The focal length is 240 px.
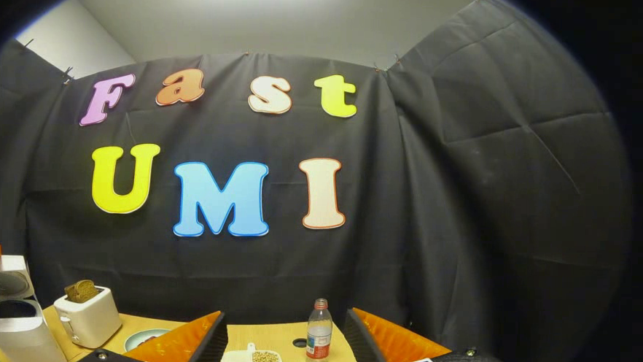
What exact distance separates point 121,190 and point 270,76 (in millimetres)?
861

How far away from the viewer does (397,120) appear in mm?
1033

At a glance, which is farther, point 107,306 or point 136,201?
point 136,201

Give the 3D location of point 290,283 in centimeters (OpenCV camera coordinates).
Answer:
(-10.5, 42.3, 77.6)

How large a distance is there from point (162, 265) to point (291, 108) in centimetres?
89.0

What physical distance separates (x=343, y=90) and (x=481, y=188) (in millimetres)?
788

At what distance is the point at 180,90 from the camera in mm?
839

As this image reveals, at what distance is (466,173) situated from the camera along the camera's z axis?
684 millimetres

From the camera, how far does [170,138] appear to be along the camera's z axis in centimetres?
78.4

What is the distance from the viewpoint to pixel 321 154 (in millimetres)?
941

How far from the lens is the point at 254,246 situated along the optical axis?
780 millimetres

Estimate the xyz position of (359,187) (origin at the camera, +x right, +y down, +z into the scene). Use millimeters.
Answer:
(152, 26, 937)

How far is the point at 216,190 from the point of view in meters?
0.79

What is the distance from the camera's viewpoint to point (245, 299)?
717 mm

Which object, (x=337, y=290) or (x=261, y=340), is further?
(x=337, y=290)

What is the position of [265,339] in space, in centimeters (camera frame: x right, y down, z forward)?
(-14.7, 52.3, 52.3)

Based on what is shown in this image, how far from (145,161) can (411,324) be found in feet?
4.01

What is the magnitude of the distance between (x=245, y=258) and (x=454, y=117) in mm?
980

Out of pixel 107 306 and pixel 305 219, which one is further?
pixel 305 219

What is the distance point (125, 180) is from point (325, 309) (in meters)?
0.88

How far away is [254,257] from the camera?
0.77 metres
